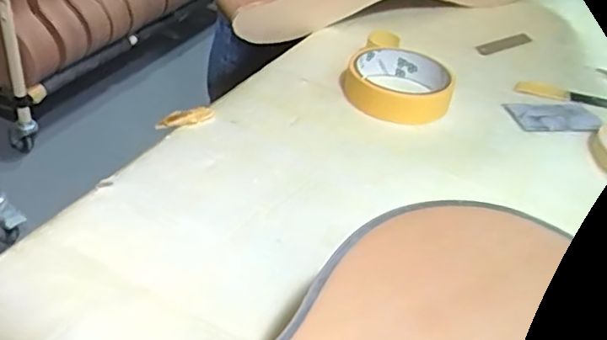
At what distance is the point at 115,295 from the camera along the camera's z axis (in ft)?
1.023

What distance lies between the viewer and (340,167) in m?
0.420

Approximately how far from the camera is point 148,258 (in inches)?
13.29

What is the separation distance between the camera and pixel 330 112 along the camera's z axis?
0.479m

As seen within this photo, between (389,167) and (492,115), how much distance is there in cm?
12.9

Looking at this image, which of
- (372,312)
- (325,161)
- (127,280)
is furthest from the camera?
(325,161)

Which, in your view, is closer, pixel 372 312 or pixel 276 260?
pixel 372 312

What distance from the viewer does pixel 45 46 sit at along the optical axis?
1502 millimetres

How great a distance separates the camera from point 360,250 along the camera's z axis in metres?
0.265

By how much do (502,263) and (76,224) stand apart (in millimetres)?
235

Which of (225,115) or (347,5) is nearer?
(225,115)

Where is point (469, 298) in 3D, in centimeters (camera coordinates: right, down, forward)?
(6.7, 5.2, 24.6)

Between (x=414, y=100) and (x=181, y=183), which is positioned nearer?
(x=181, y=183)

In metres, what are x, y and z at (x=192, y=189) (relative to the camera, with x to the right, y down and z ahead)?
(-0.070, 0.013, 0.388)

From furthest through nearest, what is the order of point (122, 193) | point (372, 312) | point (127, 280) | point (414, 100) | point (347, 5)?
point (347, 5) > point (414, 100) > point (122, 193) > point (127, 280) > point (372, 312)

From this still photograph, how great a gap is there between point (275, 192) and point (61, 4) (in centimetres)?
137.4

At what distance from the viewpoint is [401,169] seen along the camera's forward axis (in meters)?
0.422

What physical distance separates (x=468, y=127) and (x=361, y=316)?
0.281 m

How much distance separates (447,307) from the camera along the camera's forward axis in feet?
0.795

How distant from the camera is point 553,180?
1.425 ft

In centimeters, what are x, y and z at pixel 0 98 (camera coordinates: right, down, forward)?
(-75.0, -17.6, 151.4)

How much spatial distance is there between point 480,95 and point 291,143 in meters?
0.191

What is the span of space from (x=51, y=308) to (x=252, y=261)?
106 mm
